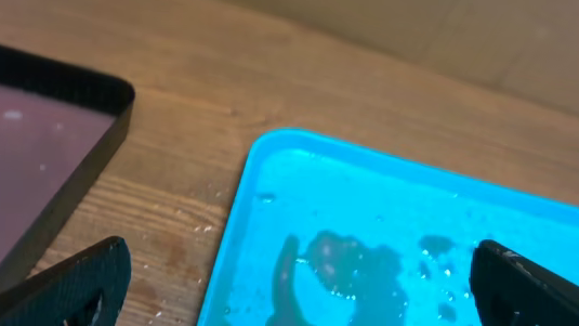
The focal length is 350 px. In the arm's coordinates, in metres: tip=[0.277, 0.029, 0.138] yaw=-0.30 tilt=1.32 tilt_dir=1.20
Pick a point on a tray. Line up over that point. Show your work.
Tray: pixel (384, 219)
Going straight down, the gripper lands: below the image
Gap right in the image ≈ 0.118 m
Gap up in the image ≈ 0.133 m
Image right, in the arm's axes = (cos(yaw), sin(yaw)) = (cos(-0.30), sin(-0.30)) = (0.955, -0.296)
Image up, in the arm's axes = (-sin(yaw), cos(yaw)) = (0.296, 0.955)
Move = gap right · image right + gap up · image up = 0.118 · (0.955, -0.296) + 0.133 · (0.296, 0.955) = (0.152, 0.092) m
New position = tip + move = (0.277, 0.029) + (0.152, 0.092) = (0.429, 0.121) m
Length of the move = √(0.152² + 0.092²) = 0.178 m
Lined up to begin with (within 0.02 m)? 0.178 ≥ 0.02, so no
